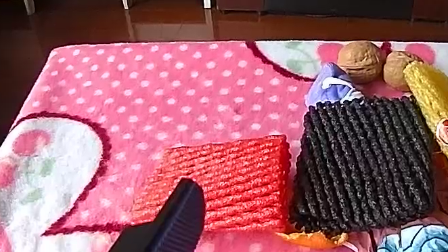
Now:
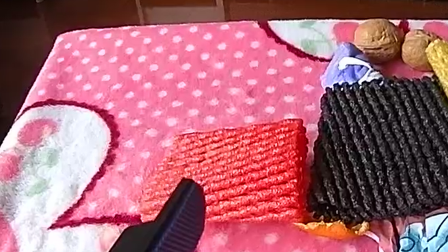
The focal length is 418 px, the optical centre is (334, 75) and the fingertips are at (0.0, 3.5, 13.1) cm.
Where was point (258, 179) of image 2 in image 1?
[243, 190]
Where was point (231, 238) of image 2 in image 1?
[218, 247]
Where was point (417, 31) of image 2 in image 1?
[399, 52]
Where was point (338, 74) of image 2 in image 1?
[321, 94]
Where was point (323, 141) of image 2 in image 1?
[305, 156]
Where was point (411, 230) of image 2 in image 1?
[387, 241]
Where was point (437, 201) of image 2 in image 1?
[412, 213]
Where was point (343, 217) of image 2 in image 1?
[323, 228]
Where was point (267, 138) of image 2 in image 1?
[252, 153]
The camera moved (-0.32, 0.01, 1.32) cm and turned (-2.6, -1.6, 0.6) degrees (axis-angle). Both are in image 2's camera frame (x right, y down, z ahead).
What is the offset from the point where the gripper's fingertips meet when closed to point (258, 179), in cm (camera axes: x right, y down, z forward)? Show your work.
In image 1: (243, 190)
Lens distortion: small
Without the rotation = (243, 190) rotated by (2.6, 1.6, -0.6) degrees = (257, 170)
Shift in y = 170 - 179 = -9 px, too small to triangulate
Depth: about 20.0 cm
Right of the camera: about -3.8 cm
Down from the camera: about 5.1 cm
Offset = (right, down, depth) - fingertips = (-3.8, 5.1, 20.0) - (0.0, 3.5, 13.1) = (-3.8, 1.6, 6.9) cm
Would closing now pinch that exact spot? no
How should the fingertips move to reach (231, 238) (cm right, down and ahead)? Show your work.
In image 1: (218, 247)
Lens distortion: too large to triangulate
Depth: about 21.0 cm
Right of the camera: about -5.6 cm
Down from the camera: about 8.8 cm
Offset = (right, down, depth) - fingertips = (-5.6, 8.8, 21.0) - (0.0, 3.5, 13.1) = (-5.6, 5.3, 7.9) cm
Would closing now pinch that exact spot? no
